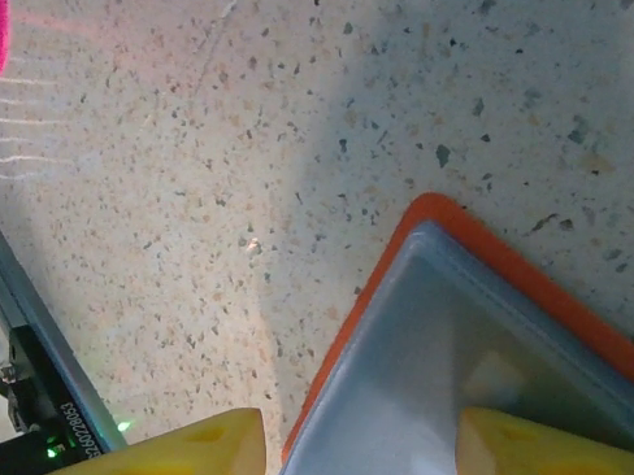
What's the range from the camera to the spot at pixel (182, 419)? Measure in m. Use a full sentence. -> In camera coordinates, the spot at pixel (182, 419) has a depth of 0.201 metres.
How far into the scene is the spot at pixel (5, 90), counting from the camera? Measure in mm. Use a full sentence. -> Relative to the camera, the spot at pixel (5, 90) sits at a depth of 309 millimetres.
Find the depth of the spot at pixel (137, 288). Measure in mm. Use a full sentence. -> The spot at pixel (137, 288) sits 215 millimetres from the camera.
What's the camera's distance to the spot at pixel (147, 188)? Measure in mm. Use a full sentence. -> The camera sees the spot at pixel (147, 188) at a depth of 198 millimetres.
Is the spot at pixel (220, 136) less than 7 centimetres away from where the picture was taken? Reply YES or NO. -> NO
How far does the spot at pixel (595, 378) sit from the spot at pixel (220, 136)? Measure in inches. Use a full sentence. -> Between the spot at pixel (220, 136) and the spot at pixel (595, 378), the distance is 4.8 inches.
